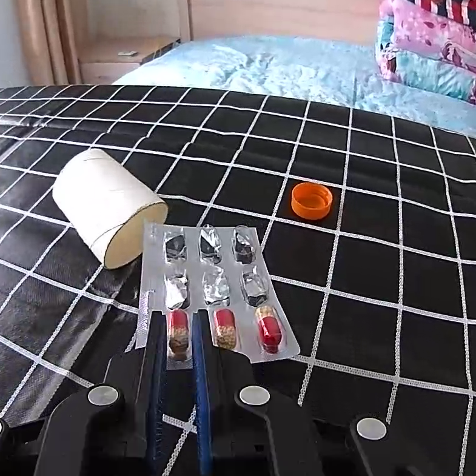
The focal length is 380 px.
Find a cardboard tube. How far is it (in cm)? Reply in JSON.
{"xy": [107, 205], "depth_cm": 24.5}
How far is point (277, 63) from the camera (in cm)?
134.6
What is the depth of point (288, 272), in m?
0.227
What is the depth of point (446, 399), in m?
0.150
